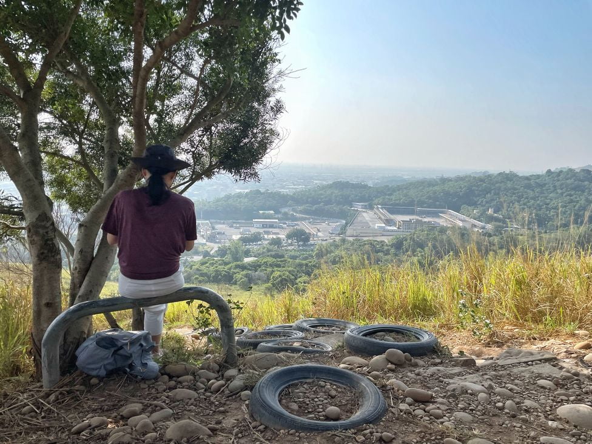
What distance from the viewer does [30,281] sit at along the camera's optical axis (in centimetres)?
607

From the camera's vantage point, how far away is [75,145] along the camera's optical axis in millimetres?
6520

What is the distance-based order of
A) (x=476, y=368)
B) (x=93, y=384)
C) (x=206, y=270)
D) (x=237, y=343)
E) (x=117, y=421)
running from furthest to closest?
(x=206, y=270) → (x=237, y=343) → (x=476, y=368) → (x=93, y=384) → (x=117, y=421)

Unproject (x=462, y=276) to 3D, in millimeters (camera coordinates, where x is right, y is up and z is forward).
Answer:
(2458, -801, 6609)

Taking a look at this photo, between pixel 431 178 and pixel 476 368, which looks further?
pixel 431 178

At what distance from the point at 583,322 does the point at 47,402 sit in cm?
526

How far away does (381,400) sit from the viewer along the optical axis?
272 cm

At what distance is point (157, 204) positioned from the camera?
311 cm

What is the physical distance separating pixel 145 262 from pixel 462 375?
8.41 ft

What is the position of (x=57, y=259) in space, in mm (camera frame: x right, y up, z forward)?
(-1929, -302, 3627)

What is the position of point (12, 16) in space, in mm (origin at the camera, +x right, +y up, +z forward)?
(-2210, 1605, 3490)

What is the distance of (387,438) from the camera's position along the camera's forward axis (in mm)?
2369

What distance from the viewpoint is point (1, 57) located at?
507cm

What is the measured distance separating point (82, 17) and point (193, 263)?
17191 millimetres

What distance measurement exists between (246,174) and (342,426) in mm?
5120

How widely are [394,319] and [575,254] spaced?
2.59m

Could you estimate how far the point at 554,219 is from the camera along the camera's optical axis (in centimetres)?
704

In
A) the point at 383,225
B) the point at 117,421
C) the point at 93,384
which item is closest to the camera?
the point at 117,421

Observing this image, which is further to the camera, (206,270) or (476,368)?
(206,270)

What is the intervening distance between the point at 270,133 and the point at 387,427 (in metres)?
5.28

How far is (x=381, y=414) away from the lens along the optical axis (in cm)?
261

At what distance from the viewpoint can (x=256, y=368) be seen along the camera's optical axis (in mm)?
3393

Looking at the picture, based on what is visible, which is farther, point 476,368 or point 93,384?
point 476,368
